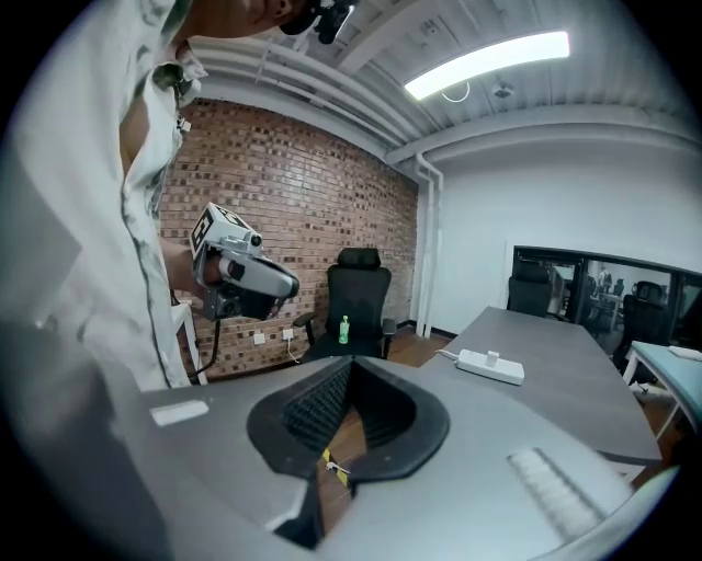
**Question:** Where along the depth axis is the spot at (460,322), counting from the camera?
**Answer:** Somewhere near 187.4 centimeters.

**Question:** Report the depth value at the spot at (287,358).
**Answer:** Around 136.1 centimeters.

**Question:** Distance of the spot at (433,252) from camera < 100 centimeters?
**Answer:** No

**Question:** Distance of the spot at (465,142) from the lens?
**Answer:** About 124.8 centimeters.

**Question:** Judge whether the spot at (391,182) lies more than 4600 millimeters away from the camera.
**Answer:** No

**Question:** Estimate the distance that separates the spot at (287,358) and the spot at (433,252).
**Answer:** Approximately 204.8 centimeters.

